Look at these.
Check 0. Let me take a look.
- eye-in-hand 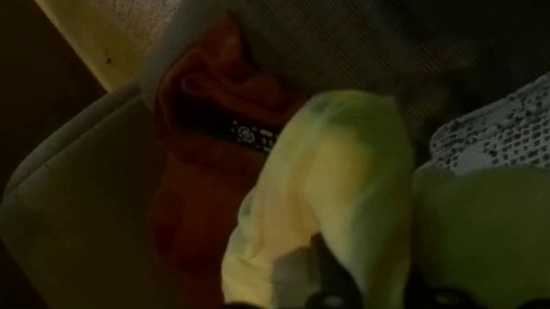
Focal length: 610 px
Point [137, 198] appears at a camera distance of 1008 millimeters.
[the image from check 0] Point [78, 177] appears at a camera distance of 1008 millimeters.
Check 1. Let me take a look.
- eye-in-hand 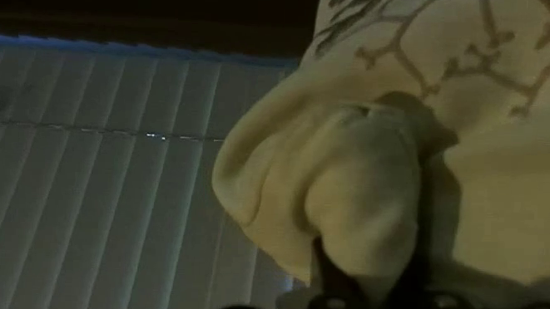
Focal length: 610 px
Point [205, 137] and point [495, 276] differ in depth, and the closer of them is point [495, 276].
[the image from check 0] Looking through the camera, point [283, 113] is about 784 millimeters away.
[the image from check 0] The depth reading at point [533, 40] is 580 millimeters.
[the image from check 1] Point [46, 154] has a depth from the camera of 871 millimeters.
